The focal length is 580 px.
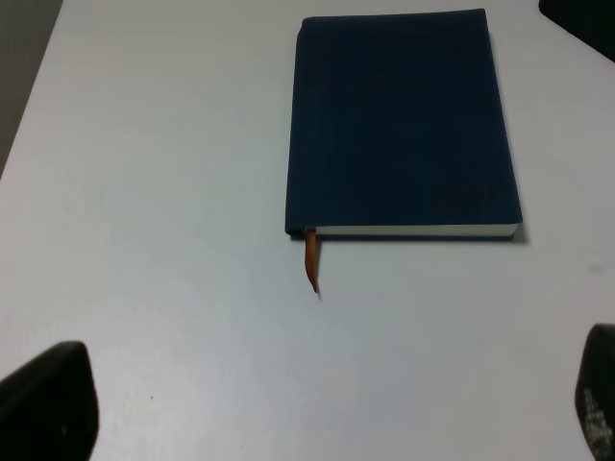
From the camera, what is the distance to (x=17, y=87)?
19.88 inches

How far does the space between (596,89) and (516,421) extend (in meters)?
0.28

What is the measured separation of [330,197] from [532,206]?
141mm

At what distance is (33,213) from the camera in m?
0.43

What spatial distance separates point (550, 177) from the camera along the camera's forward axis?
421 millimetres

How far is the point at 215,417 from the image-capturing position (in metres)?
0.34

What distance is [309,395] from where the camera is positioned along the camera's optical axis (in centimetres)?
34.8

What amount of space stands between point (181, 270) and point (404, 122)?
0.638 ft

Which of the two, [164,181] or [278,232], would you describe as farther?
[164,181]

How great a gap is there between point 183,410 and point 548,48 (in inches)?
15.79

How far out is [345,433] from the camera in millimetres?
336

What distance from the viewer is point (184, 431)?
34.1 centimetres

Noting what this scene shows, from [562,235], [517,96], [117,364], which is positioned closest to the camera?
[117,364]

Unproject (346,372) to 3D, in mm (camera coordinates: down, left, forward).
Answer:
(88, -24, 354)

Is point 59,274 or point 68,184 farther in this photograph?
point 68,184

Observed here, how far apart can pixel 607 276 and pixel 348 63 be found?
24.8 centimetres

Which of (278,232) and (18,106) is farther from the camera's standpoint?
(18,106)

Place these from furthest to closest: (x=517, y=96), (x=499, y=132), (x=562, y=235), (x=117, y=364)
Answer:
(x=517, y=96) → (x=499, y=132) → (x=562, y=235) → (x=117, y=364)

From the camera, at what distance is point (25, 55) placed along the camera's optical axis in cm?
52.5

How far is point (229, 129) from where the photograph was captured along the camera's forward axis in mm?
463

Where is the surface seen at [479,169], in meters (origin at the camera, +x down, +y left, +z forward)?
(-0.040, -0.120, 0.407)

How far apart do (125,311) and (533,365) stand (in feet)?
0.84

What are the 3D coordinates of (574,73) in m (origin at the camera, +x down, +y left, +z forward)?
(-0.123, -0.214, 0.473)
